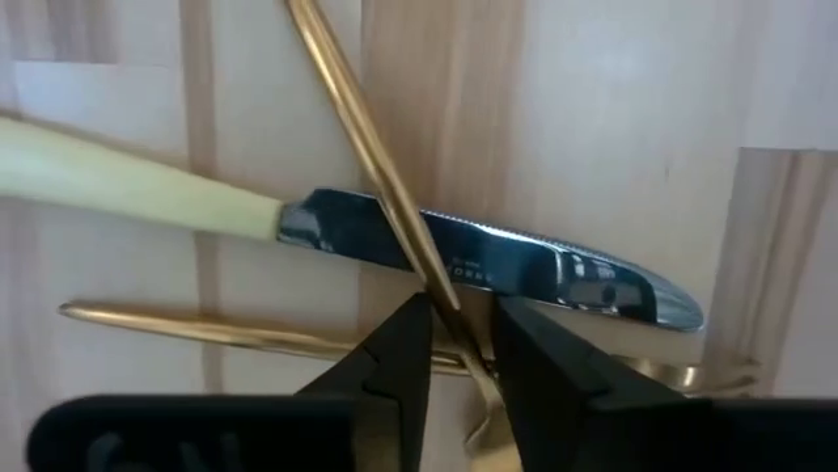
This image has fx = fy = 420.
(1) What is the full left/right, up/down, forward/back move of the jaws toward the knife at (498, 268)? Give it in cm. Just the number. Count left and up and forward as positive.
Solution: (-0.6, 1.5, -0.7)
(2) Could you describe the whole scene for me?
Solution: Several pieces of cutlery lie crossed over one another on a light wooden surface with darker strips. One is a knife with a pale cream handle and a shiny blade, and the others are slim and gold-coloured. The dark fingers of a gripper come in from the bottom edge.
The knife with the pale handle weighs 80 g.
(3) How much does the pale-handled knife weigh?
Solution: It weighs 80 g.
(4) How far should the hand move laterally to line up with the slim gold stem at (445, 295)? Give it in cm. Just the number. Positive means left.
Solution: 0.6
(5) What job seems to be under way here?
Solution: The gripper seems to be picking up or putting down a gold utensil.
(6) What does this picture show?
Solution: A black gripper is reaching over a few pieces of cutlery lying on a wooden surface.
